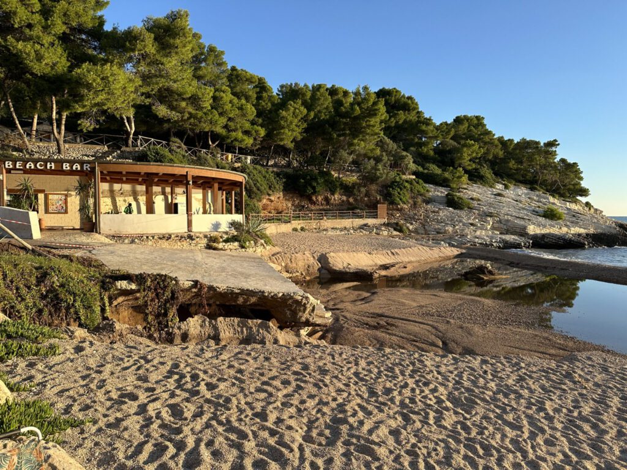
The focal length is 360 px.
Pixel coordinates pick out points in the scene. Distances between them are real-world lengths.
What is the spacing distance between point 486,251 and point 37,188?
29605 mm

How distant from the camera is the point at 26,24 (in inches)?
845

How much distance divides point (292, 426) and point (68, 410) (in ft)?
7.51

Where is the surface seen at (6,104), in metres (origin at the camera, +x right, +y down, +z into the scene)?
(-25.38, -10.75, 29.47)

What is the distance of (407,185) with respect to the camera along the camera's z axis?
140 feet

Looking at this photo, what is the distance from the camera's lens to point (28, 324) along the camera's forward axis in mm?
5539

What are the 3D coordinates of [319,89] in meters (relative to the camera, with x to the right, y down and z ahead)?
(0.85, -19.23, 47.16)

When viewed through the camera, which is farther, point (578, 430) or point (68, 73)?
point (68, 73)

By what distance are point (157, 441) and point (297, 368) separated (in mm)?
2575

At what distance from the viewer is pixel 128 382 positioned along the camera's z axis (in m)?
4.46

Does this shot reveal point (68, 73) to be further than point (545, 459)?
Yes

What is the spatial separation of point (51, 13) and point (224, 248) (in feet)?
66.8

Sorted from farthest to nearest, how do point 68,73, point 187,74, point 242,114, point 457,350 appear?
point 242,114, point 187,74, point 68,73, point 457,350

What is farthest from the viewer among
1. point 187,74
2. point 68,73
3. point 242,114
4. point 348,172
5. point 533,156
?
point 533,156

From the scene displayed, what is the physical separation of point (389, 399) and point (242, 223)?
14.4 meters

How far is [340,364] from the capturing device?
6121 millimetres

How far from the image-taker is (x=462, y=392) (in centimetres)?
538

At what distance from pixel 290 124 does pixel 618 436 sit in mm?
38673

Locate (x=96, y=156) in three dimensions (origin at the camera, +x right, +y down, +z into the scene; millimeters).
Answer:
(-17491, -6291, 28734)

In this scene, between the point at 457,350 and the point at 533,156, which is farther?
the point at 533,156

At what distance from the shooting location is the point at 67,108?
2238cm

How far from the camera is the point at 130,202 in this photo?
63.5 ft

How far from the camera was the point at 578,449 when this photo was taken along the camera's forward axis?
13.2 feet
